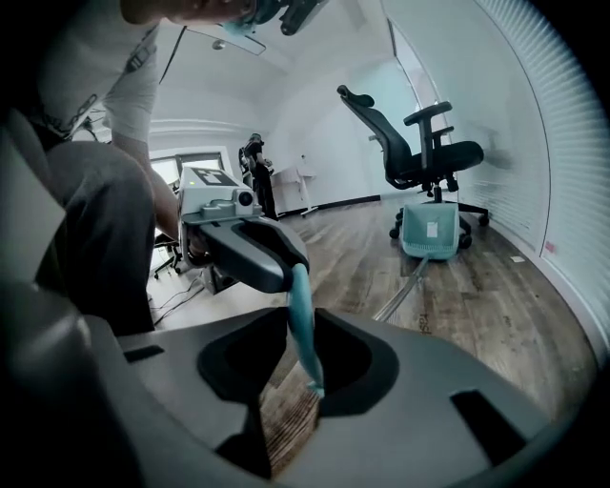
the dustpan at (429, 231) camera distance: 0.531 metres
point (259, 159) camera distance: 2.283 metres
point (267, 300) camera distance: 0.599 metres
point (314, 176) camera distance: 2.903 metres
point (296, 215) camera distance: 3.194 metres
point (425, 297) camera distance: 0.356 metres
